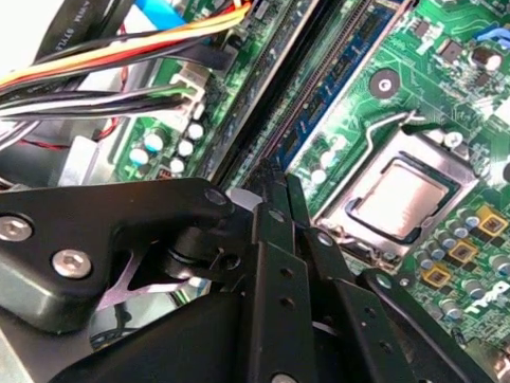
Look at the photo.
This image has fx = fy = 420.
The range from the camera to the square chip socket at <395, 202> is 18.7 cm.
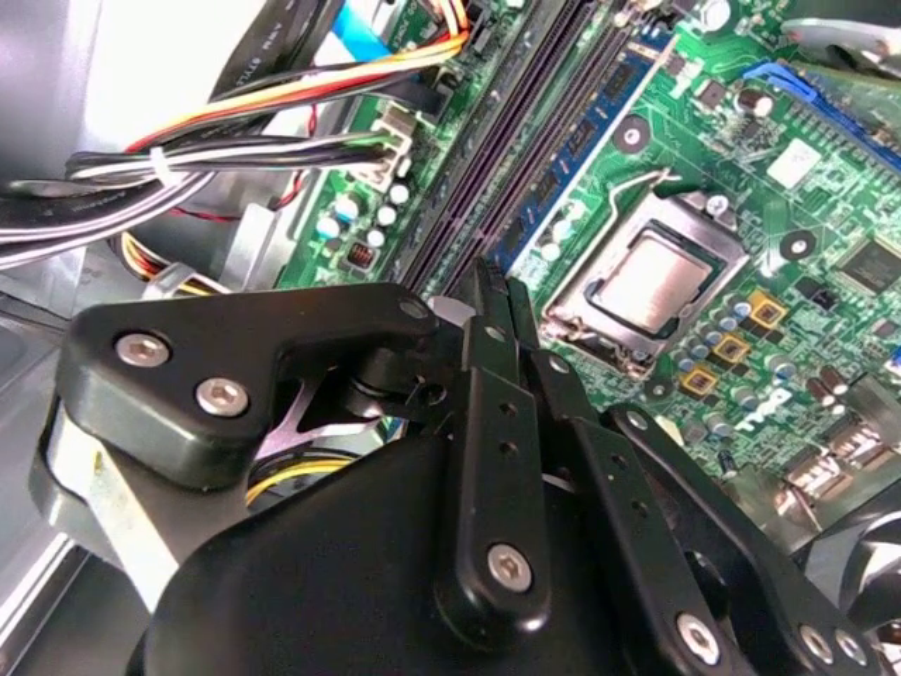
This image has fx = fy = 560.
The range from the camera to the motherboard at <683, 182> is 18.5 cm.
